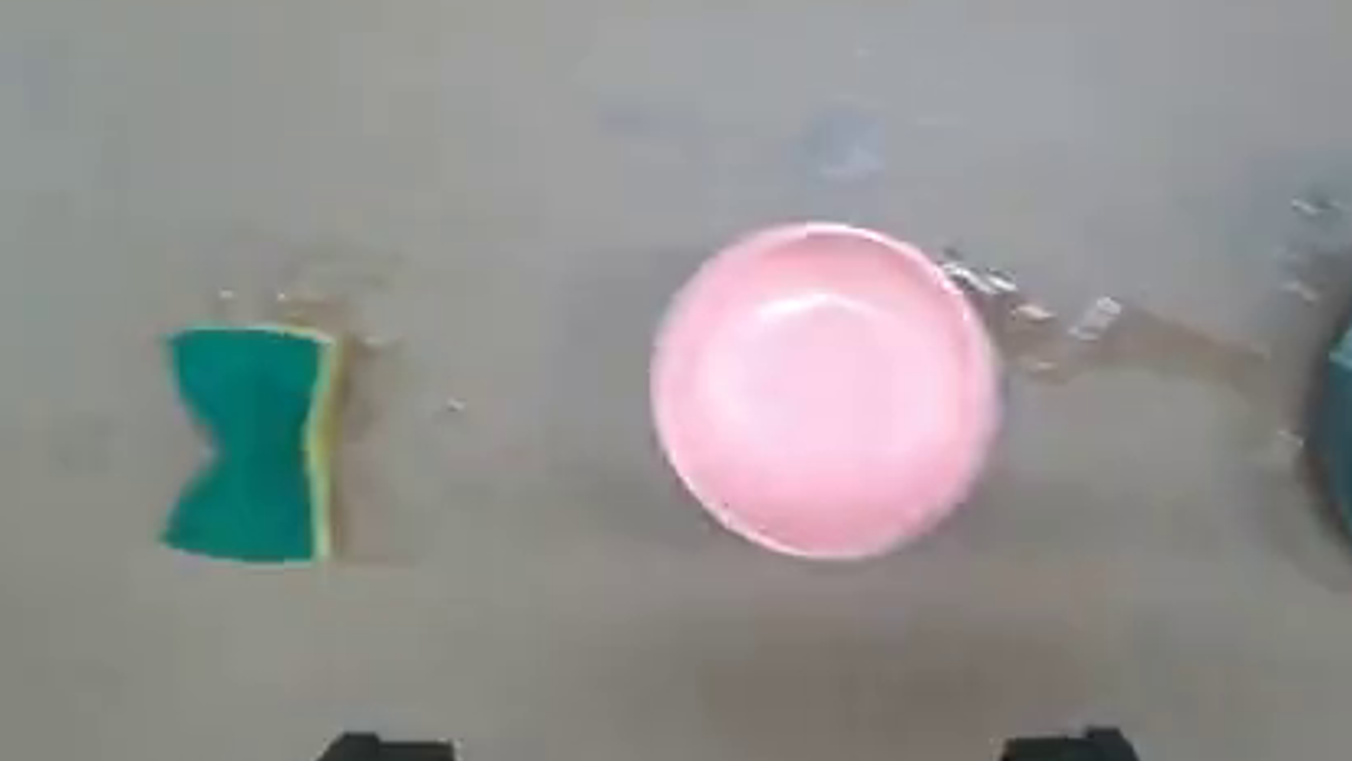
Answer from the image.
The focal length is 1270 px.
the pink bowl seen at [824, 370] measured width (centimeters): 14.5
the pink bowl seen at [824, 370] camera distance (centimeters): 54.8
the green sponge seen at [259, 387] depth value (centimeters): 54.8
